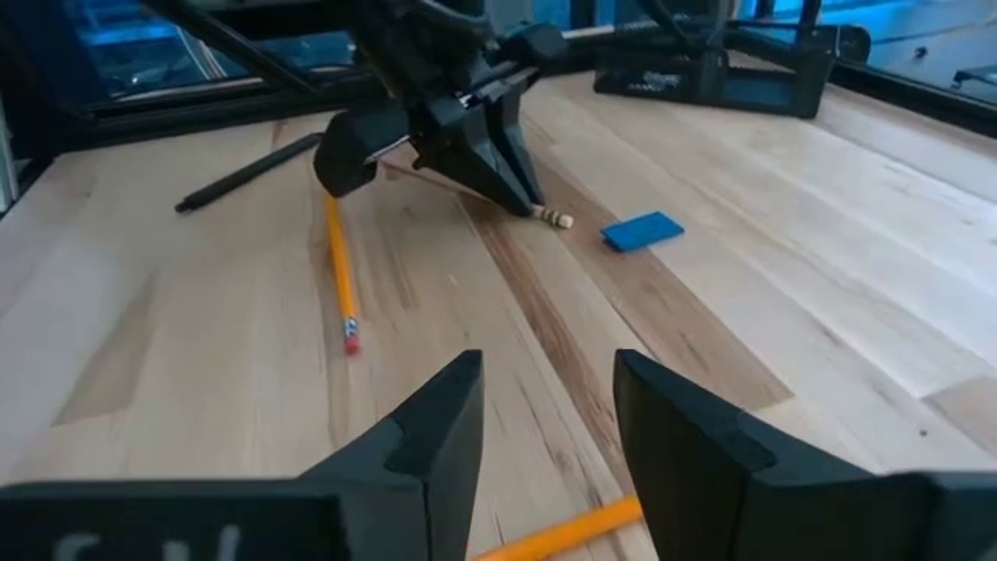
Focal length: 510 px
With respect to the fingers, the orange pencil at (572,532) is located on the right.
Taken left-right from the claw, the blue eraser is located 7.3 cm to the right.
In the end effector frame, the vertical misalignment between the approach axis and the orange pencil at (572,532) is 8.0 cm down.
The approach depth from the fingertips to the blue eraser is about 20.0 cm.
